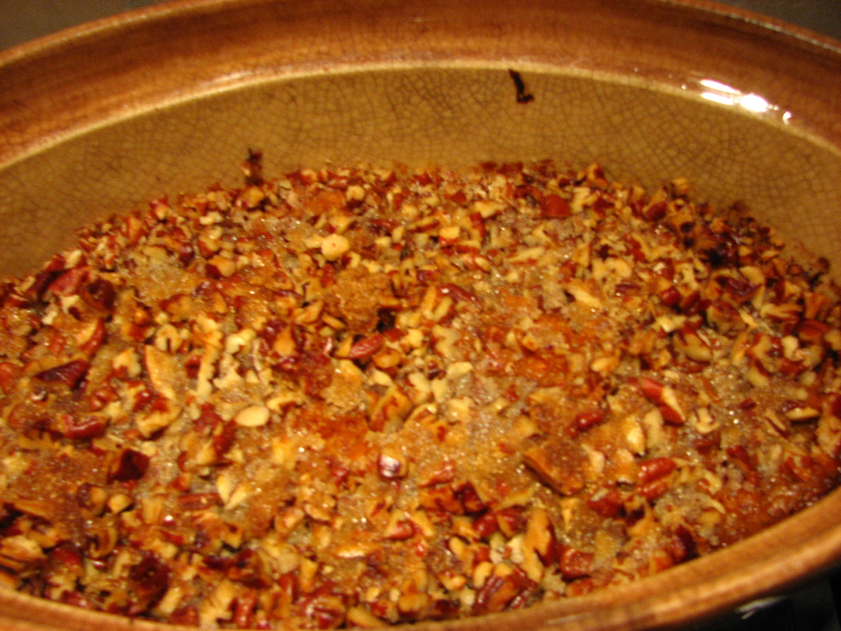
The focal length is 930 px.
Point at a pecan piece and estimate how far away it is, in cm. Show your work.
Position in the image: (65, 373)
Opposite edges: (35, 378), (89, 367)
Span in the image = √((89 − 35)² + (378 − 367)²) = 55 px
Actual span ≈ 1.5 cm
Depth = focal length × actual span ÷ span in the image = 930 × 1.5 ÷ 55 = 25.4 cm
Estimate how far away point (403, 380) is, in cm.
25.3
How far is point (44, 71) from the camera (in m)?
0.267
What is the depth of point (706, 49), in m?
0.270
